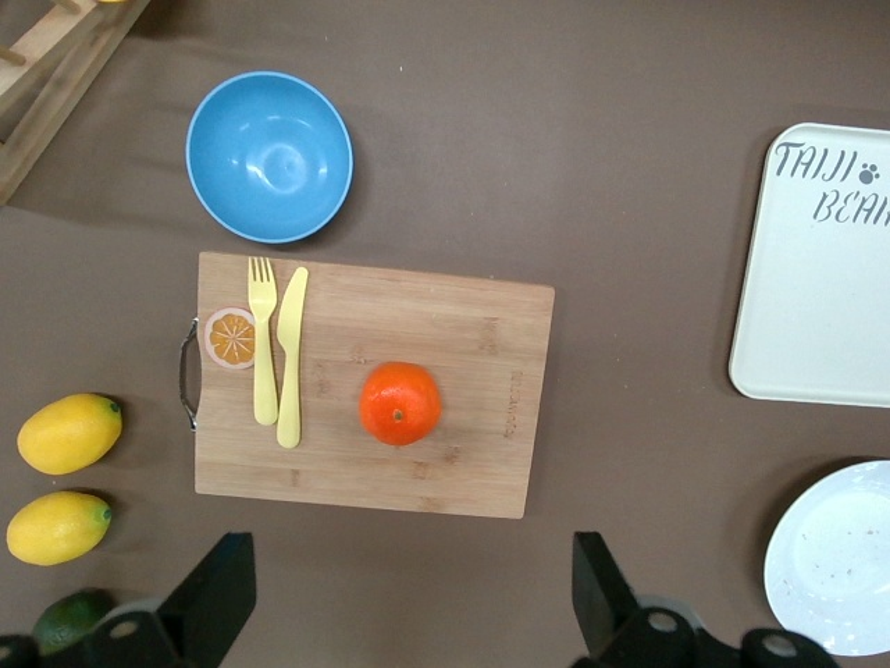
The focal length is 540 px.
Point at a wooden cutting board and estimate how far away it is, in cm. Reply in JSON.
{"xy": [477, 330], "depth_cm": 51.7}
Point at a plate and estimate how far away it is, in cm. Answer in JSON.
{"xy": [826, 571], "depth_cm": 57.8}
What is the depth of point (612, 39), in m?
0.48
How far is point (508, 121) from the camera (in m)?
0.49
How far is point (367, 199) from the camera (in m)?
0.50
